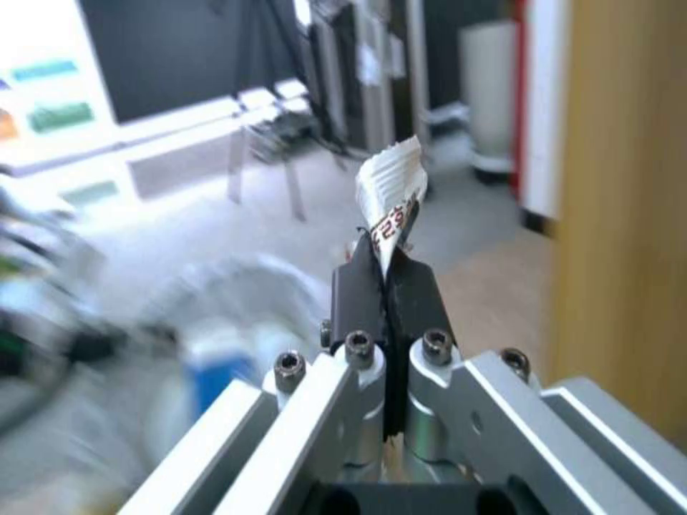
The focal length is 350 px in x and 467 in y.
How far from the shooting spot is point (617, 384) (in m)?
0.405

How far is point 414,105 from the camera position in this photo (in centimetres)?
133.9

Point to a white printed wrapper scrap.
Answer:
[390,198]

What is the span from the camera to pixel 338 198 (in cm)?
168.4

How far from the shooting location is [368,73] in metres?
1.314

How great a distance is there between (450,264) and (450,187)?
22.14 inches

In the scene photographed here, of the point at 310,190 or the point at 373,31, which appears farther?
the point at 310,190

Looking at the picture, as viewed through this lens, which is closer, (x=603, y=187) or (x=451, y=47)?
(x=603, y=187)

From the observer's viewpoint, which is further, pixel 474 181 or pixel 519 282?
pixel 474 181

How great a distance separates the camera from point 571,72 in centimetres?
27.3

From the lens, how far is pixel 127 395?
30.0 cm

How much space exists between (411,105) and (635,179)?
108.7 centimetres

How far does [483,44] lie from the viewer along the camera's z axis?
49.57 inches

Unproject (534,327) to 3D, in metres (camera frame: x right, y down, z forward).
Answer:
(0.417, 0.116, 0.740)

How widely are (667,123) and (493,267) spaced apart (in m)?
0.648

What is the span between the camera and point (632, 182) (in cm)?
32.3

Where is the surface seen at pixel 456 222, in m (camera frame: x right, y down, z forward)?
(0.408, -0.092, 1.223)

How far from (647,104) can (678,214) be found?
0.436 ft
